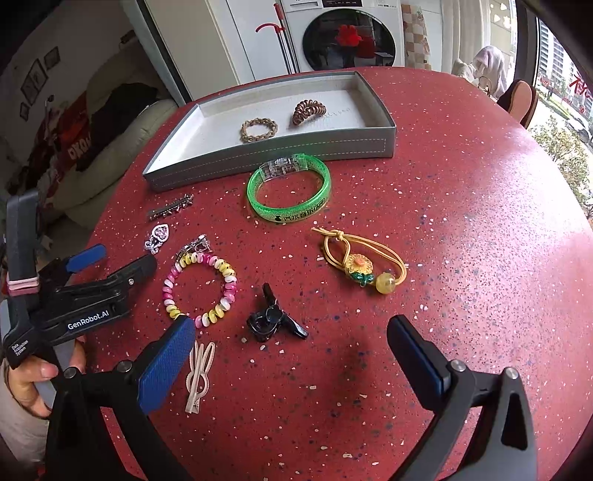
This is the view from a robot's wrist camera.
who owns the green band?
I can't tell from the photo who it belongs to.
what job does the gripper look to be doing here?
Tidying small accessories into a tray
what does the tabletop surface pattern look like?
It's red with small light and dark speckles all over.
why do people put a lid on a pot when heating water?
It traps heat and steam, so the water boils faster.
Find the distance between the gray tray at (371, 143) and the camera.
18.5 cm.
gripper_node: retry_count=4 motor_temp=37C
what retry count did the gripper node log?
4 retries
